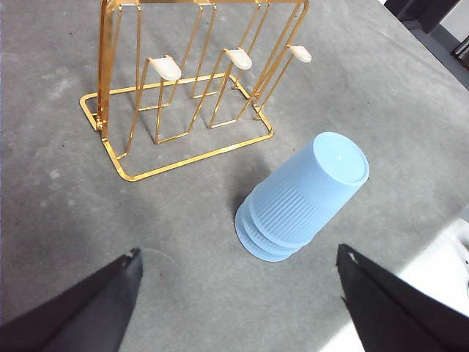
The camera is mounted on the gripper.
Give me the fingertip distance to the blue ribbed cup. Report lengths in cm.
18.4
